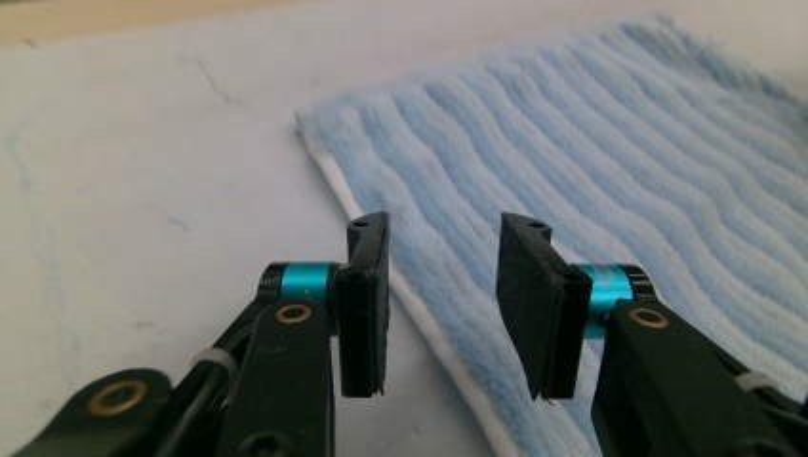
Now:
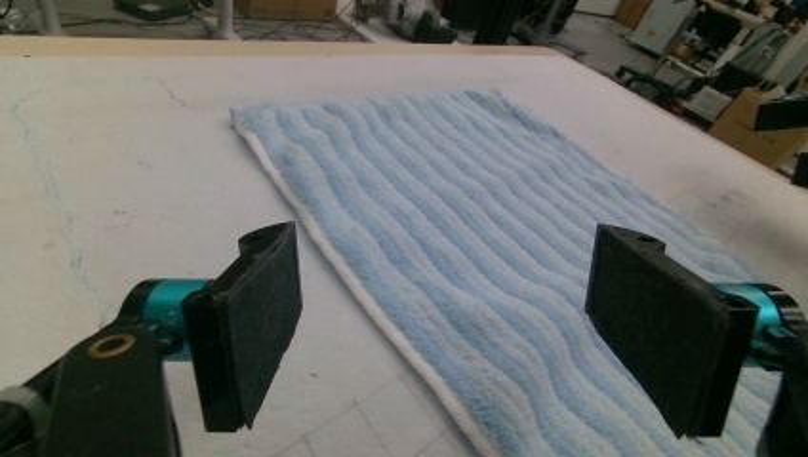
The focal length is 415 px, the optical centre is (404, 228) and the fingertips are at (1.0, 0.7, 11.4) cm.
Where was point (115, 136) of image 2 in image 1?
[139, 173]
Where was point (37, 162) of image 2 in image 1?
[36, 238]
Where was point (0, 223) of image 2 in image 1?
out of view
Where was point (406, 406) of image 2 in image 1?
out of view
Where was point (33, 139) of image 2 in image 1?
[33, 195]
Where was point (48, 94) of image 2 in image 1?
[55, 107]
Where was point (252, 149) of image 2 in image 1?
[330, 184]
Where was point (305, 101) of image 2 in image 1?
[399, 79]
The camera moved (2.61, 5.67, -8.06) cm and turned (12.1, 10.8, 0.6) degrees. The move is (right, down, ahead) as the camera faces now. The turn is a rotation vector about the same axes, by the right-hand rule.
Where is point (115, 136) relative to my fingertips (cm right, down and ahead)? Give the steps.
Match in image 1: (139, 173)
Lens distortion: small
Without the rotation = (139, 173) rotated by (-12.1, -10.8, -0.6) degrees = (14, 263)
Shift in y = 263 - 136 = 127 px
Pixels from centre = 263 - 228 = 35 px
Depth = (focal length · move down - pixels from centre · move ahead) / shift = (415 · 5.67 - 35 · (-8.06)) / 127 = (2353.05 - (-282.1)) / 127 = 2635.15 / 127 = 20.7 cm
Right of the camera ≈ -14.6 cm
Down from the camera ≈ -4.7 cm
From the fingertips = (right, down, depth) - fingertips = (-14.6, -4.7, 20.7) - (1.0, 0.7, 11.4) = (-15.6, -5.4, 9.3) cm
Would closing now pinch that exact spot? no
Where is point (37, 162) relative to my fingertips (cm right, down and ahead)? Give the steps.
Match in image 1: (36, 238)
Lens distortion: small
Without the rotation = (36, 238) rotated by (-12.1, -10.8, -0.6) degrees = (-151, 346)
Shift in x = -151 - 37 = -188 px
Pixels from centre = -151 - 404 = -555 px
Depth = (focal length · move right - pixels from centre · move ahead) / shift = (415 · 2.61 - (-555) · (-8.06)) / (-188) = (1083.15 - 4473.3) / (-188) = -3390.15 / (-188) = 18.0 cm
Right of the camera ≈ -16.1 cm
Down from the camera ≈ -2.9 cm
From the fingertips = (right, down, depth) - fingertips = (-16.1, -2.9, 18.0) - (1.0, 0.7, 11.4) = (-17.1, -3.6, 6.6) cm
Would closing now pinch that exact spot? no
